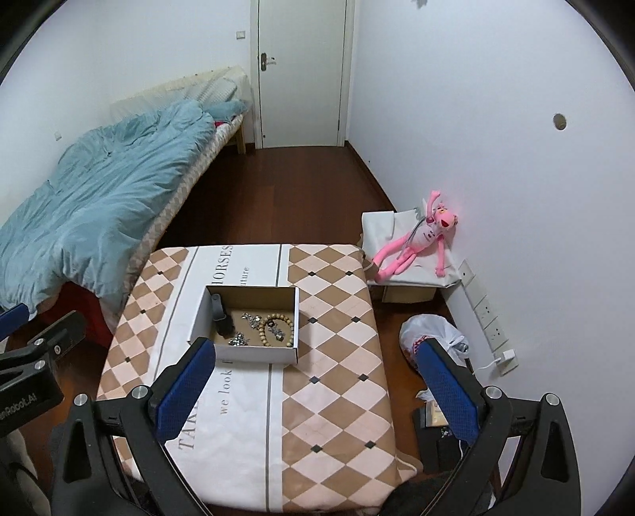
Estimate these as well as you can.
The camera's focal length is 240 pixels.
Of the table at (337, 357) and pixel (326, 87), which is a longer way from the camera?
Pixel (326, 87)
Taking 14 inches as the threshold, is pixel (433, 331) beyond it from the camera?
Yes
How far from pixel (327, 300) is pixel (433, 331)? Give it in inches.
Approx. 20.3 inches
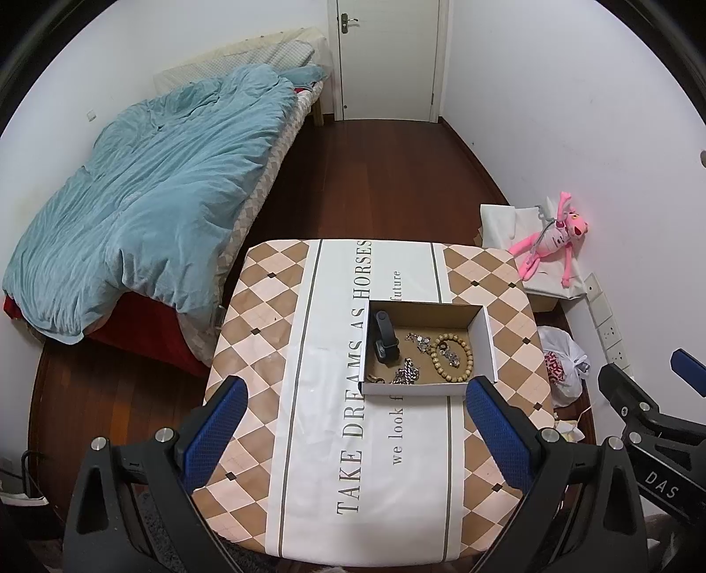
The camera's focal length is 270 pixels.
Of the open box at (489, 342) and pixel (462, 144), which is a longer way from the camera?
Pixel (462, 144)
Taking 6 inches as the threshold, is the black watch at (385, 342) beyond it from the camera?
Yes
How far from the open box at (489, 342) is pixel (542, 377)? Give it in inches.
Approx. 6.2 inches
